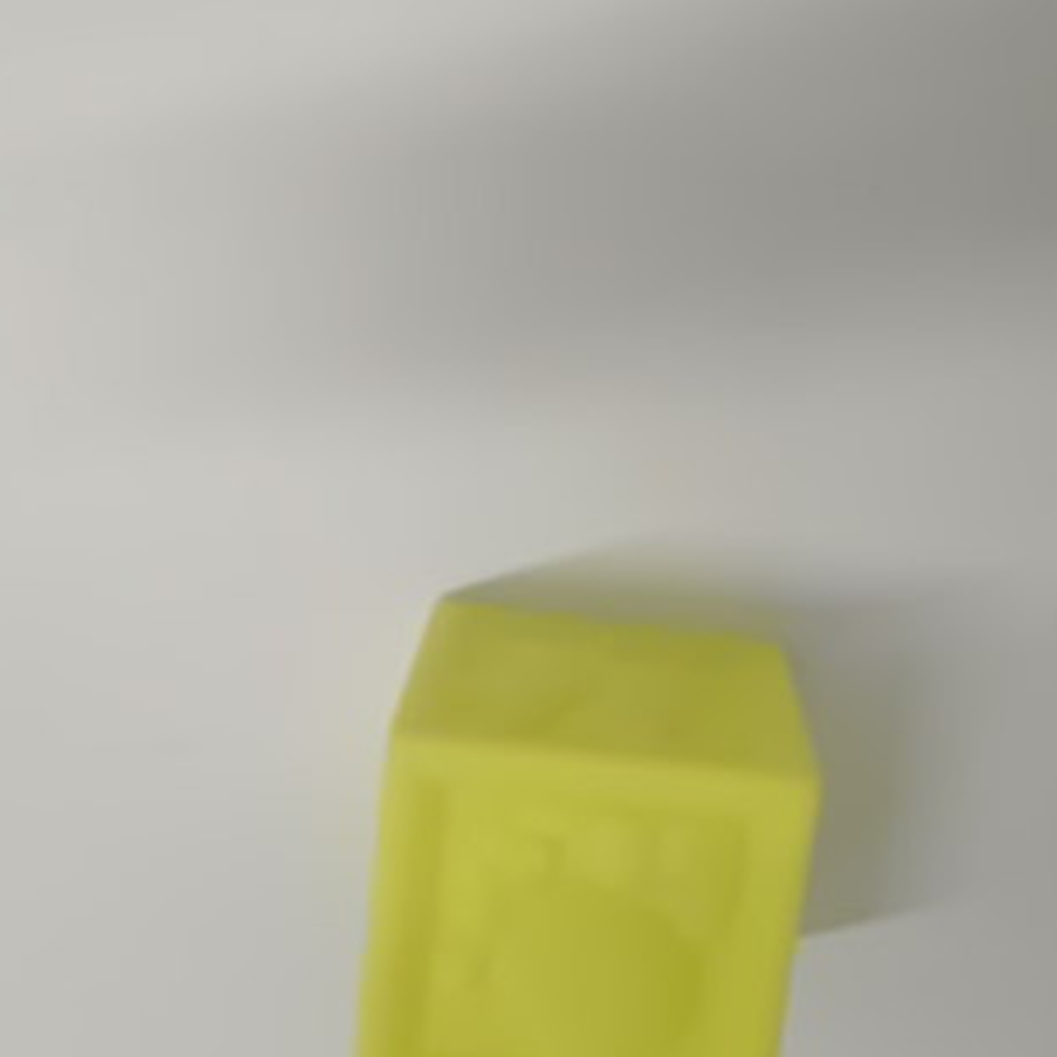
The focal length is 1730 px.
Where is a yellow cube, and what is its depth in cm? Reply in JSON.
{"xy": [602, 787], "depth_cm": 21.5}
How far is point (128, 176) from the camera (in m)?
0.245
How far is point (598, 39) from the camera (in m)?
0.240
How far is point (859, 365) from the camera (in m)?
0.252
